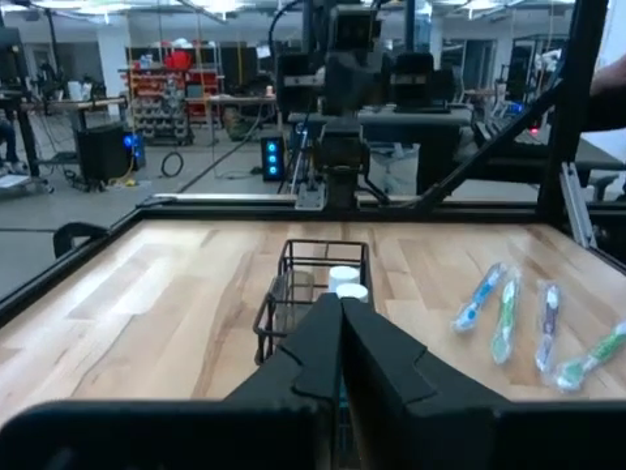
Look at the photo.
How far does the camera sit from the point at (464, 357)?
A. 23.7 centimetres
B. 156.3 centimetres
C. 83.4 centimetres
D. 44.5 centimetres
D.
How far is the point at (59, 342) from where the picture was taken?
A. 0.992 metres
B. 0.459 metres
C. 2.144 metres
B.
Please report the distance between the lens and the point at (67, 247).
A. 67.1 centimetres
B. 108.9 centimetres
A.
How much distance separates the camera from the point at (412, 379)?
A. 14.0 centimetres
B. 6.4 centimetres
B.
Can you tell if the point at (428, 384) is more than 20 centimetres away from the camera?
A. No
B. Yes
A.
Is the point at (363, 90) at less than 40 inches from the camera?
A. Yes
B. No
A.
